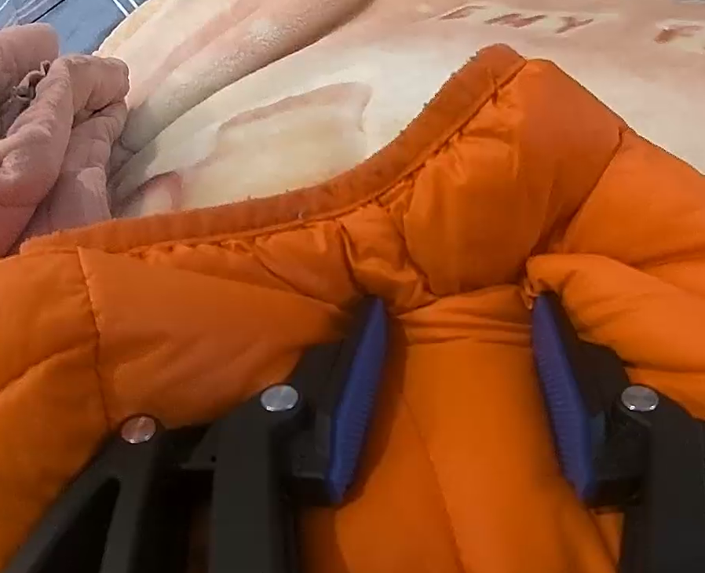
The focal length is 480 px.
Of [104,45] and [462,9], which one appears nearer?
[462,9]

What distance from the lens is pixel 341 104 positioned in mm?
230

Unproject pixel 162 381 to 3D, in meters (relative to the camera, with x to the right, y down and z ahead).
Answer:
(-0.042, 0.022, 0.098)

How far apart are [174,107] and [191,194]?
134mm

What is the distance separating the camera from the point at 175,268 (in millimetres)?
106

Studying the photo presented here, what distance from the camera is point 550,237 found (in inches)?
4.63

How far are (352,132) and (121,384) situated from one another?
0.155 m

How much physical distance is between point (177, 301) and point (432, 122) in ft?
0.247

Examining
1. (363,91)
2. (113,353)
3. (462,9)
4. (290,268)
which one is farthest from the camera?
(462,9)

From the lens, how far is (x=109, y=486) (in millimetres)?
68

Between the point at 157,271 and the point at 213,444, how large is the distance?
4.3cm

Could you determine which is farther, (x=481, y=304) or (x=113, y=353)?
(x=481, y=304)

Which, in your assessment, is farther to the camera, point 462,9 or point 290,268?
point 462,9

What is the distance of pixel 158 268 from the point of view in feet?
0.343

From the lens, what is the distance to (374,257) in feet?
0.394

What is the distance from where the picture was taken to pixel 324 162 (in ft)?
0.669

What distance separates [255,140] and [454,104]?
14.4 cm

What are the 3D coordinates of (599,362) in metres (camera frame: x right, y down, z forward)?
(0.047, 0.017, 0.085)

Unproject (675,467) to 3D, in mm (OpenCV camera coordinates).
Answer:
(46, 31, 58)

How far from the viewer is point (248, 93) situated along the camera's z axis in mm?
287

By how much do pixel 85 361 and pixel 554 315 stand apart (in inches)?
4.08

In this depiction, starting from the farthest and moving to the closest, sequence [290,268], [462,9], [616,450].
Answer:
[462,9], [290,268], [616,450]

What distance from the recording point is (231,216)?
0.380ft
